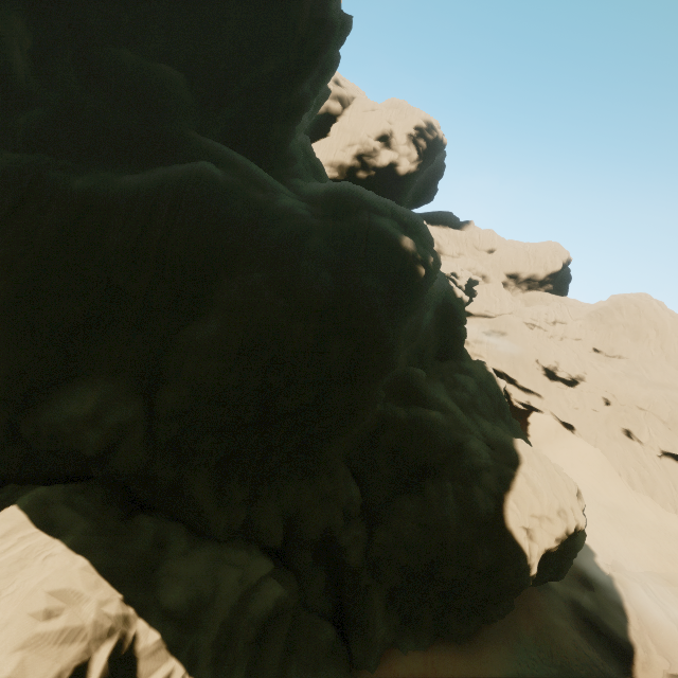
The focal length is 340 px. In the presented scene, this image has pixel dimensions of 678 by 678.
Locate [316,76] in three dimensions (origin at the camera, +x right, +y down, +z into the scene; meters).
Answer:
(-2.20, -25.35, 32.78)

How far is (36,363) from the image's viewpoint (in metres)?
17.1

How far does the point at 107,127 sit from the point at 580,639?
49.2 metres

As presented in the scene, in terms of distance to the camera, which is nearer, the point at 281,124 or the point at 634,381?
the point at 281,124

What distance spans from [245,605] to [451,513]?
1349 cm

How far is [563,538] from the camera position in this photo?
2202 centimetres

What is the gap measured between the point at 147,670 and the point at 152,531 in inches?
219

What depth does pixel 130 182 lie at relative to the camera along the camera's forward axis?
20.1m

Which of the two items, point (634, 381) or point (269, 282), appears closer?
point (269, 282)

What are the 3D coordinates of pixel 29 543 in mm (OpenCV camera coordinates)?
(-10904, 7214, 11930)

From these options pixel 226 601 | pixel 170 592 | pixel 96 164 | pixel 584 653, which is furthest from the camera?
pixel 584 653

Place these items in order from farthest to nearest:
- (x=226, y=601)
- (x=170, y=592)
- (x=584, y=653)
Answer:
(x=584, y=653) → (x=226, y=601) → (x=170, y=592)

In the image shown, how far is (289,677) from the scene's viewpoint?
52.3ft

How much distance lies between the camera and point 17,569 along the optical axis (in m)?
11.0

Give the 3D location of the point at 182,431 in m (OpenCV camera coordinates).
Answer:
(-8.33, 4.94, 18.08)

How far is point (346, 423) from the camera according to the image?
22.1m

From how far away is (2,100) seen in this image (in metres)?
19.4

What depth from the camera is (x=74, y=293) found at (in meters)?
18.7

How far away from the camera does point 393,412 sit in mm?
28156

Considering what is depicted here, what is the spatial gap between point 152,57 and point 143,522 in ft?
91.4

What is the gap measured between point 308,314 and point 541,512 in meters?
19.9

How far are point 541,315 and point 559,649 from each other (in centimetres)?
5264

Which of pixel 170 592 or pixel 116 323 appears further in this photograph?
pixel 116 323
